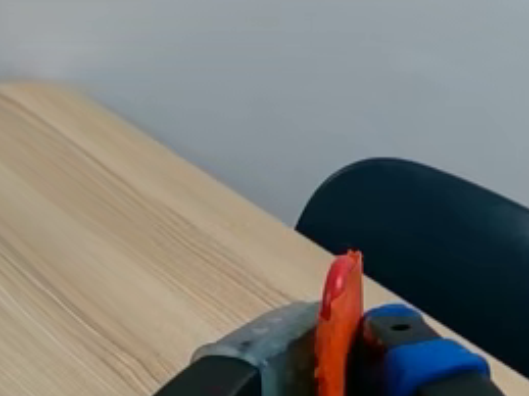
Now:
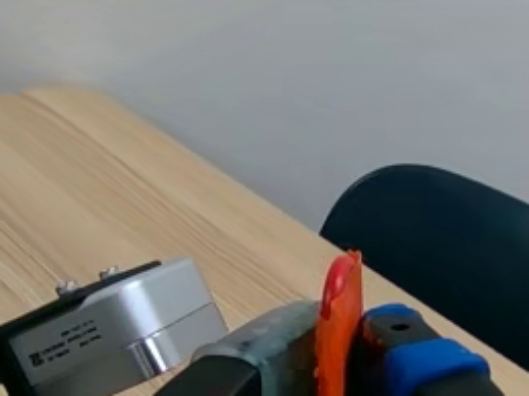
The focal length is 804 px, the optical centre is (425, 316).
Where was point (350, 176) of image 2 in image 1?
[325, 171]
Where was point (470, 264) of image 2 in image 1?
[447, 257]
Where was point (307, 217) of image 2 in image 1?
[281, 212]
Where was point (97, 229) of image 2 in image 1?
[68, 226]
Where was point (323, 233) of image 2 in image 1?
[299, 228]
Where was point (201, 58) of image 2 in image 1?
[173, 52]
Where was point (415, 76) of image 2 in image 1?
[390, 69]
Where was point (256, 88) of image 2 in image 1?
[229, 83]
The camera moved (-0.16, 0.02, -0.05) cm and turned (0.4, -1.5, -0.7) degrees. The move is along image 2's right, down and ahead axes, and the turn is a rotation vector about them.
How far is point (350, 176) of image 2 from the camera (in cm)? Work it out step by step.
Same point in image 1: (325, 171)
Lens distortion: small
With the camera's turn undone = (325, 171) rotated by (-0.4, 1.5, 0.7) degrees = (348, 176)
Disparity in x = 348 - 350 = -2 px, too small to triangulate
Estimated depth: about 102.8 cm
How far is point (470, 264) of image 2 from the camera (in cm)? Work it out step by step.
Same point in image 1: (447, 257)
Lens distortion: small
With the camera's turn undone = (447, 257) rotated by (-0.4, 1.5, 0.7) degrees = (469, 263)
Disparity in x = 469 - 470 = -1 px, too small to triangulate
Estimated depth: about 70.4 cm
